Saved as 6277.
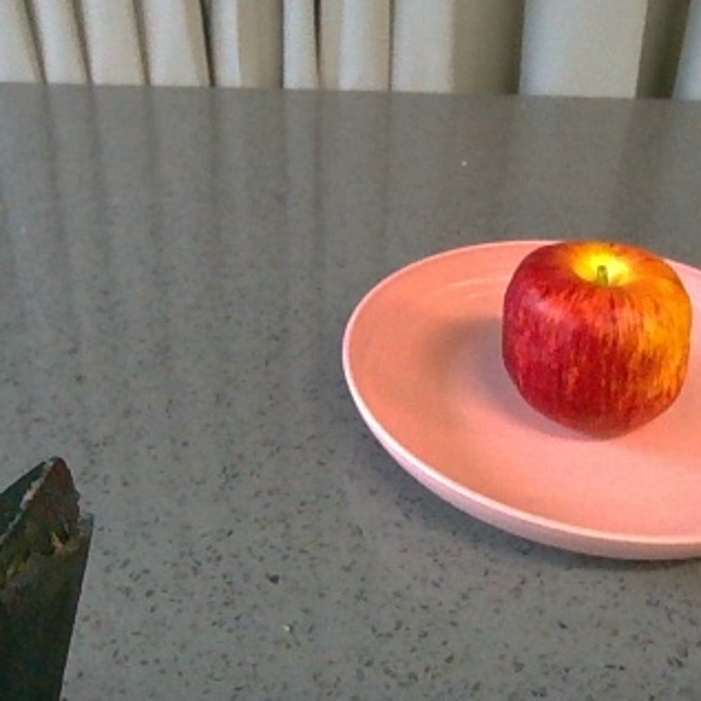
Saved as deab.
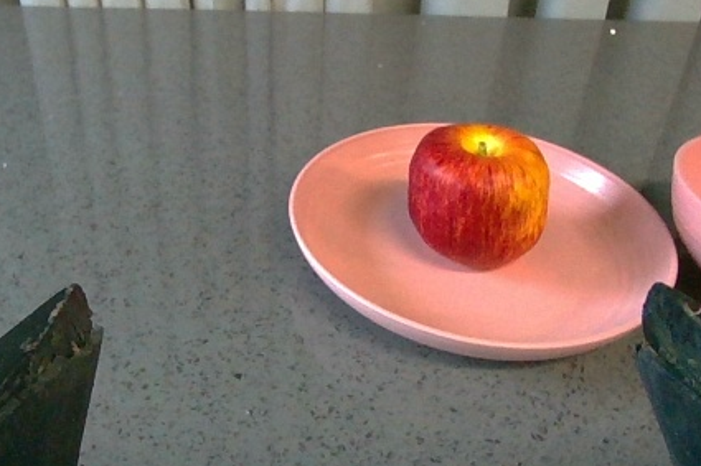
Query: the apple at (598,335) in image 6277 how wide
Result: ~6.7 centimeters
